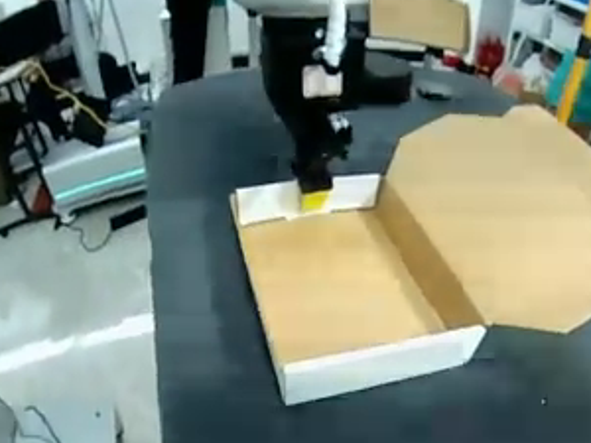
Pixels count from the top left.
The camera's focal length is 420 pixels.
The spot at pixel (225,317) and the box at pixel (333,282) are 94 millimetres apart.
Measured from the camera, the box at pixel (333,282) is 342 millimetres away.
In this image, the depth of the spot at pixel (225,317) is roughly 317 millimetres.
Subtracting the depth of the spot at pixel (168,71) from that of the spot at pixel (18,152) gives -484 millimetres.
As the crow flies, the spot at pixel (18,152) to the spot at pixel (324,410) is 2709 millimetres.
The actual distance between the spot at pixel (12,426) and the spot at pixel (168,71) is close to 2451 millimetres.
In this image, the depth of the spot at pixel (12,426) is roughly 817 millimetres.
